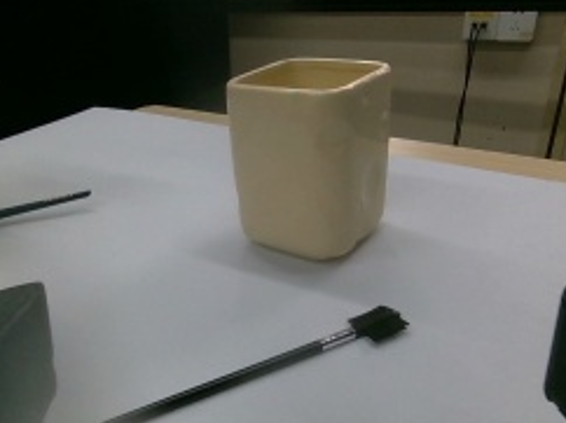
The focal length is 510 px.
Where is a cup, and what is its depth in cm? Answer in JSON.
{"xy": [309, 103], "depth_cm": 27.2}
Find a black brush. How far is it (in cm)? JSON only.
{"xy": [377, 323], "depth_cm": 27.0}
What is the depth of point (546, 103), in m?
1.335
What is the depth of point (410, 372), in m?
0.242
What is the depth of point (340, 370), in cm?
24.7
